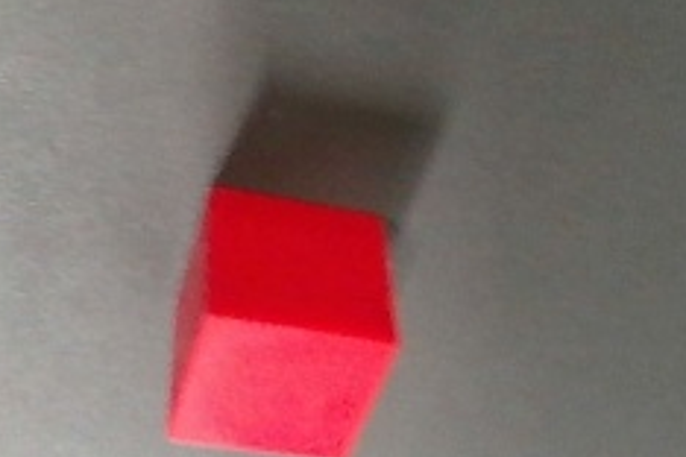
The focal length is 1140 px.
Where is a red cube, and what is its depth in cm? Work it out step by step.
Position in the image: (285, 350)
Edge pixels: (270, 452), (306, 202)
Apparent size = √((306 - 270)² + (452 - 202)²) = 253 px
Actual size ≈ 4.8 cm
Distance = focal length · actual size / apparent size = 1140 · 4.8 / 253 = 21.6 cm
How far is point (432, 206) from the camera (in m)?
0.225
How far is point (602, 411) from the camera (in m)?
0.271
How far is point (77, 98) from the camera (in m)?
0.203
